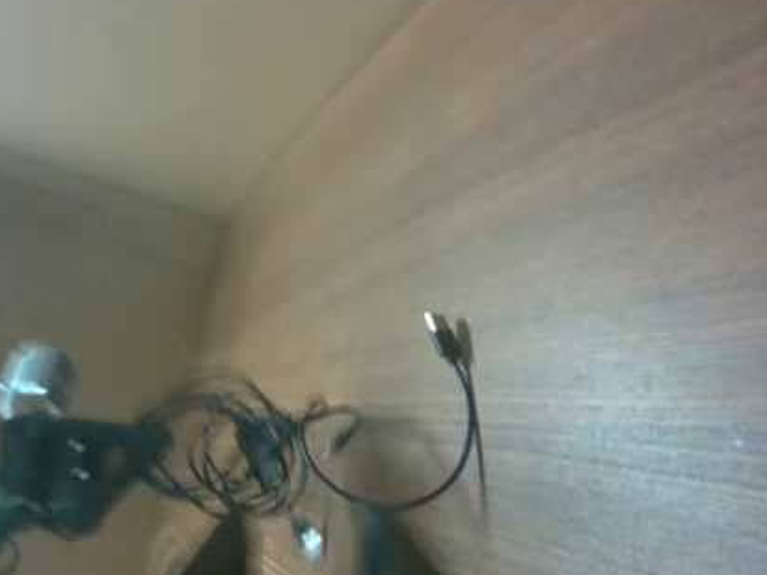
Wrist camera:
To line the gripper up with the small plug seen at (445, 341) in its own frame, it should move 8 centimetres right and 11 centimetres down.
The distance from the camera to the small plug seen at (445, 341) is 39 centimetres.
